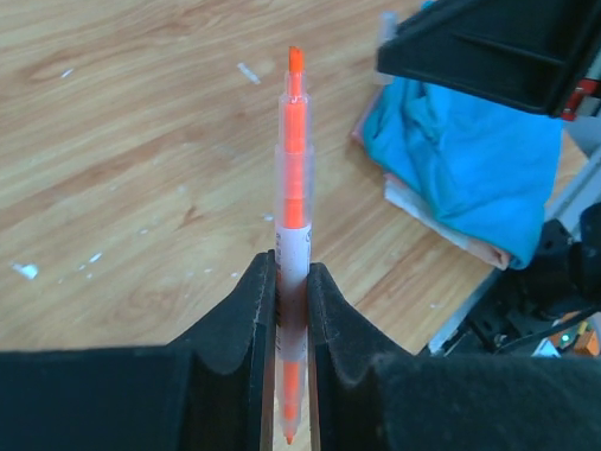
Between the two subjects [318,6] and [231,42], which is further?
[318,6]

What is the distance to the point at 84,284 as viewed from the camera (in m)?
0.311

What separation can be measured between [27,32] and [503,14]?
34.6cm

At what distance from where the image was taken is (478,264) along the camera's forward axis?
0.469 meters

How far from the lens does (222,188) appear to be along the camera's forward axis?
37.9cm

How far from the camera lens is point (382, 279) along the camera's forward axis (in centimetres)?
41.4

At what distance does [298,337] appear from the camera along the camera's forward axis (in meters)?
0.138

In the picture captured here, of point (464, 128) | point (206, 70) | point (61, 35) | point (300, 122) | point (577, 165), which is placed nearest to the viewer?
point (300, 122)

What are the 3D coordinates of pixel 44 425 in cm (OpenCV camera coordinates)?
(-1.7, 1.4, 3.1)

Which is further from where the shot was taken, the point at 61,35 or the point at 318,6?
the point at 318,6

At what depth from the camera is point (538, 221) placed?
47.4 centimetres

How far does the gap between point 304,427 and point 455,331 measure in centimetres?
17.4

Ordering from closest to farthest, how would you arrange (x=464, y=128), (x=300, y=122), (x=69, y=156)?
(x=300, y=122) < (x=69, y=156) < (x=464, y=128)

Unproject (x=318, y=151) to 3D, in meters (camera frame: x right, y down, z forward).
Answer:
(0.017, -0.070, 0.434)

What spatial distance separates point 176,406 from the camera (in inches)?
1.59

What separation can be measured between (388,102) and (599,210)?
0.207 metres

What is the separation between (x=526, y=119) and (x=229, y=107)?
13.74 inches

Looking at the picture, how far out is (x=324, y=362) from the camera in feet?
0.248

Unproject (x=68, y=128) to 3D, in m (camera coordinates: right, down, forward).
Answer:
(-0.175, -0.073, 0.342)

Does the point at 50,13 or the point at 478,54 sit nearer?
the point at 478,54

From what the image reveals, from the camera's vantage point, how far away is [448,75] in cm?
21.8

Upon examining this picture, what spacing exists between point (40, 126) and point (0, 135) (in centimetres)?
2.7

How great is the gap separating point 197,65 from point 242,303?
0.354 m
